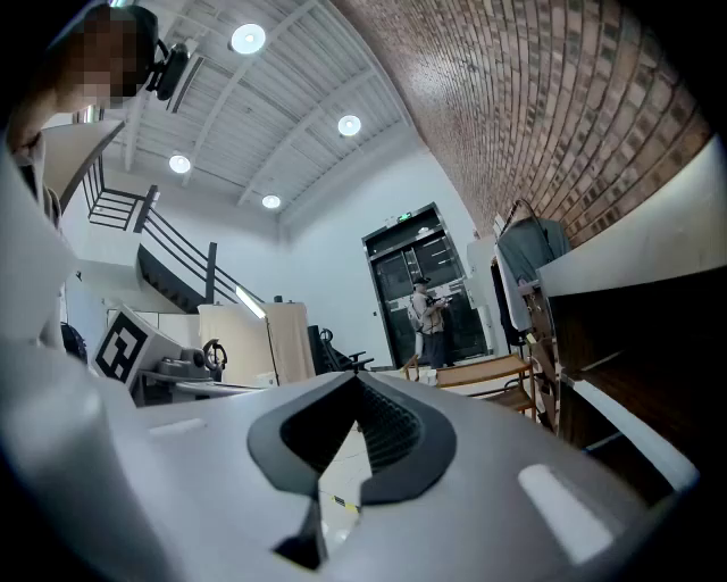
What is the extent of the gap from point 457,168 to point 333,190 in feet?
11.757

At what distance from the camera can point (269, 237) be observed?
5.253 m

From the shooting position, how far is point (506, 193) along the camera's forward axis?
3.807 feet

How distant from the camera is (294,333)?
3.006 metres

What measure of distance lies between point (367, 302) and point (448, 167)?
338.7cm

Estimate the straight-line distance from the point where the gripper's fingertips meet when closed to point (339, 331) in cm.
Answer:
443.2

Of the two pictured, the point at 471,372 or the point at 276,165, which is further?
the point at 276,165

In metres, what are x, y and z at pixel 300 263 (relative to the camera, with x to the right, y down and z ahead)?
(-1.863, -0.789, 5.192)

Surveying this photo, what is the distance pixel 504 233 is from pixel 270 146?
210.68 inches

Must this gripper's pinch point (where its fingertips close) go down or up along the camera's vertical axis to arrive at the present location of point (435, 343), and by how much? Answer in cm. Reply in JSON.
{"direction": "down", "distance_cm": 78.2}

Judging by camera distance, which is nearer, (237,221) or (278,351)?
(278,351)

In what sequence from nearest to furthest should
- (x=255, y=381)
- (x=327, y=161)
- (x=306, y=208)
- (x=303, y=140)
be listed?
(x=255, y=381) < (x=303, y=140) < (x=327, y=161) < (x=306, y=208)

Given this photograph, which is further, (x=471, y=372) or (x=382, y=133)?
(x=382, y=133)

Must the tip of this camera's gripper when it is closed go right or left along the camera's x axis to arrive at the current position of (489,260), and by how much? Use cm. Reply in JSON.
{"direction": "right", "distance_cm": 178.4}

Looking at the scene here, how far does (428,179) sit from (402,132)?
1.845 metres

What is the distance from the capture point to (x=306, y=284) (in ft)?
16.401

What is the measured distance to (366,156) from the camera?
13.841 ft

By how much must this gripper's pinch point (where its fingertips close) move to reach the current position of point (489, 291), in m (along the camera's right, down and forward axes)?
(1.748, -0.008, 1.883)

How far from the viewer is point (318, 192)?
5.010 m

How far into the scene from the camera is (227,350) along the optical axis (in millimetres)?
2114

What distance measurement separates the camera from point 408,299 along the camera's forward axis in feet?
12.186

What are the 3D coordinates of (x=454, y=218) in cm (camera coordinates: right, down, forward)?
(196.1, -143.1, 312.5)

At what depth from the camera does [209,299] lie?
2586 mm

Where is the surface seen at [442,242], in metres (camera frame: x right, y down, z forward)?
(1.778, -0.980, 3.410)

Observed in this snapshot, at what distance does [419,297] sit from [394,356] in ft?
5.883

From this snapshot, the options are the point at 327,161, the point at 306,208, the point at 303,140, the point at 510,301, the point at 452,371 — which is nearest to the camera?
the point at 510,301

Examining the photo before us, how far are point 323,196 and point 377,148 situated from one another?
7.066 ft
